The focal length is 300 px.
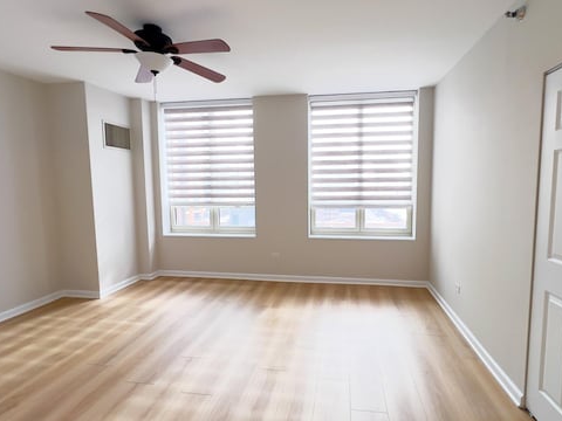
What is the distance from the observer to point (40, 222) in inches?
151

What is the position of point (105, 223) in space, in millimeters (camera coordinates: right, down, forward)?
(-2264, 174, 4112)

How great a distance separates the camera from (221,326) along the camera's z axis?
3.11 meters

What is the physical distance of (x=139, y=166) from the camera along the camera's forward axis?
459cm

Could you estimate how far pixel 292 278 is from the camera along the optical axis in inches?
173

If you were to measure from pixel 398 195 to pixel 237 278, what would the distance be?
2.67 metres

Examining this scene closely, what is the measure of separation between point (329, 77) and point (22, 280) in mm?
4202

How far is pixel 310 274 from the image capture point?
4333 millimetres

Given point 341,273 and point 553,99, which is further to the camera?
point 341,273

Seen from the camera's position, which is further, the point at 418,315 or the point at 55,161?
the point at 55,161

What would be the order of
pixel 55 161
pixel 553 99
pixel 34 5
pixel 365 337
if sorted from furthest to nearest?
pixel 55 161, pixel 365 337, pixel 34 5, pixel 553 99

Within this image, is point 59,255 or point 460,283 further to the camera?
point 59,255

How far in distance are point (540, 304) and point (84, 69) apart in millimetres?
4463

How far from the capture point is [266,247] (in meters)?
4.45

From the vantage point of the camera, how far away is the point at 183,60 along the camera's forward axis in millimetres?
2428

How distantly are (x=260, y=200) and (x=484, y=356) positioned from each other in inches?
124

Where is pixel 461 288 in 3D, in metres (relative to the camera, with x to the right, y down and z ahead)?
(1.76, 0.75, 2.77)

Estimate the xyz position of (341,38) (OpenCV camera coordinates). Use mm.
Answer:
(512, -1438, 2452)

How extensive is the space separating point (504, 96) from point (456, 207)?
4.02ft

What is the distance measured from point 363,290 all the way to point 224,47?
325 centimetres

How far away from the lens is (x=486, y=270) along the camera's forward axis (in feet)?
7.45

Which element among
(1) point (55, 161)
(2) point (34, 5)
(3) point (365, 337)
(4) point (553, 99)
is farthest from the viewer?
(1) point (55, 161)

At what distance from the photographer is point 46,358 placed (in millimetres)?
2677
